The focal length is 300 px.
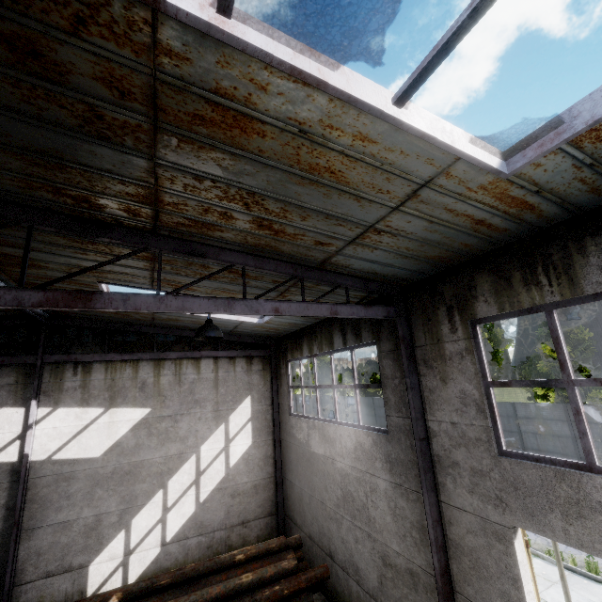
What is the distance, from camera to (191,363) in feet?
38.1

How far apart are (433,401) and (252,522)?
9.40m

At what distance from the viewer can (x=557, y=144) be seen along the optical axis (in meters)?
2.71

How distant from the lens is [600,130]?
2.61 meters

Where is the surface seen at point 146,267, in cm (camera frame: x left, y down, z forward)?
(298, -64, 580)

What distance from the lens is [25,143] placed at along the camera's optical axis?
2906 millimetres

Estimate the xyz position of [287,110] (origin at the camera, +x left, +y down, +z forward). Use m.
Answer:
(0.11, -1.58, 2.50)

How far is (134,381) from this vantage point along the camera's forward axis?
35.0 feet

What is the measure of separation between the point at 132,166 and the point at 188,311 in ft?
6.57

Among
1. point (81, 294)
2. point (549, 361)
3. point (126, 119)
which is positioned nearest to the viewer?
point (126, 119)

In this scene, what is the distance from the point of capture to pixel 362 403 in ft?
112

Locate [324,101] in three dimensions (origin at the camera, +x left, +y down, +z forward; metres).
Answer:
(-0.18, -1.60, 2.41)

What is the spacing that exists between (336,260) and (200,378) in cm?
862

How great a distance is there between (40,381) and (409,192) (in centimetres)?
1194

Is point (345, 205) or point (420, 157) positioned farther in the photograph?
point (345, 205)

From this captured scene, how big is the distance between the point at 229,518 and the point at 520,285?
1185 centimetres

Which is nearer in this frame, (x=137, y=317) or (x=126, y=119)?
(x=126, y=119)

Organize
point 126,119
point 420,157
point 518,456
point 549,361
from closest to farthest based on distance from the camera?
1. point 126,119
2. point 420,157
3. point 518,456
4. point 549,361

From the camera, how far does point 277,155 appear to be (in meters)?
2.98

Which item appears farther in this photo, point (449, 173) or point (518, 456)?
point (518, 456)

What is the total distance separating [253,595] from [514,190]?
368 inches

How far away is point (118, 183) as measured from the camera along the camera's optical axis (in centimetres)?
345

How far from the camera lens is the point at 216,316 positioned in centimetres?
943
